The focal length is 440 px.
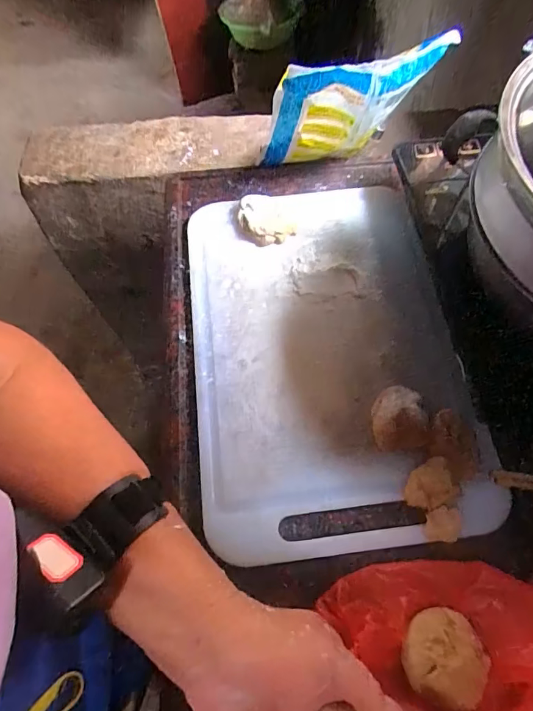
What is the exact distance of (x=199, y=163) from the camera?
69.5 cm

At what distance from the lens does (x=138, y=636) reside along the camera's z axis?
0.254 meters

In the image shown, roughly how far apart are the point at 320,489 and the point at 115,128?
66.0 centimetres

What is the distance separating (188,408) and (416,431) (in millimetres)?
229

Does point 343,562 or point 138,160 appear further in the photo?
point 138,160

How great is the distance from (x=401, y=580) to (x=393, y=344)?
0.749ft

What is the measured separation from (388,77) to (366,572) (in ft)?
1.615

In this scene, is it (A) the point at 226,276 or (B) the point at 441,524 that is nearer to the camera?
(B) the point at 441,524

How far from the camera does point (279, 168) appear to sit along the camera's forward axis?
0.618 meters

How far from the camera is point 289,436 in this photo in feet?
1.409

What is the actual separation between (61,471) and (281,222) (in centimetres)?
38.7

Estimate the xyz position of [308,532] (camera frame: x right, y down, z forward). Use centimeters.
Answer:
(3.9, 16.3, 40.2)

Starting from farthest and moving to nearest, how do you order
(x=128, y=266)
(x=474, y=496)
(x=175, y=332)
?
(x=128, y=266)
(x=175, y=332)
(x=474, y=496)

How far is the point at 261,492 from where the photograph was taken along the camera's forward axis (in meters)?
0.408

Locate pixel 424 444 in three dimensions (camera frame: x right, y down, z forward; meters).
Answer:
(0.149, 0.084, 0.412)

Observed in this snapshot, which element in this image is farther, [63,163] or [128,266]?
[128,266]

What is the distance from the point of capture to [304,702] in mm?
254

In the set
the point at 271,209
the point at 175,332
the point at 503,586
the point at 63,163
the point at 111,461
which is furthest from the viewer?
the point at 63,163

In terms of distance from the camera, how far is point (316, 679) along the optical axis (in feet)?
0.821

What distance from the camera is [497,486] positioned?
40.7 centimetres

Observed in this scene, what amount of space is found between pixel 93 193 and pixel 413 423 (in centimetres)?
60.4

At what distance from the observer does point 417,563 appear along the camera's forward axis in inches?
15.01

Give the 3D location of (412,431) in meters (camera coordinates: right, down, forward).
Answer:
(0.139, 0.072, 0.418)
